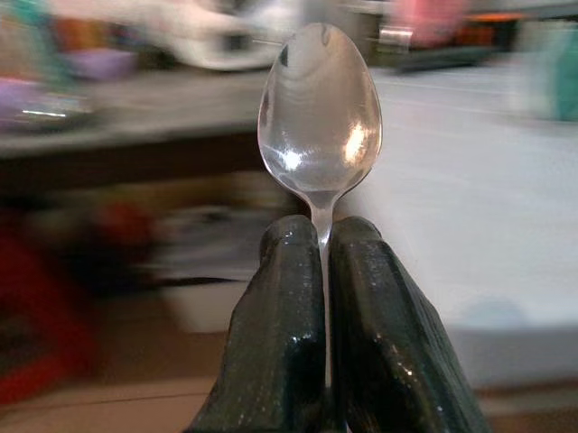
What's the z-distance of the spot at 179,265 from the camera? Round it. around 97 cm
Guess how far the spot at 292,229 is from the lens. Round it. around 9 cm
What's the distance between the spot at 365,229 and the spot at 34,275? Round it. around 103 cm
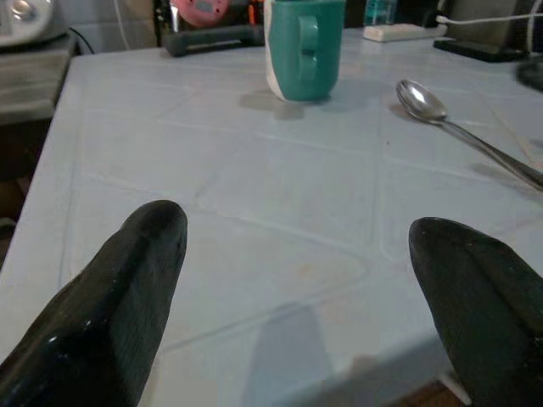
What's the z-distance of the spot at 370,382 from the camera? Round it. around 13 cm
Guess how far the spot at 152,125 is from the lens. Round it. around 34 cm
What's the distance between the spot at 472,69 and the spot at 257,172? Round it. around 42 cm
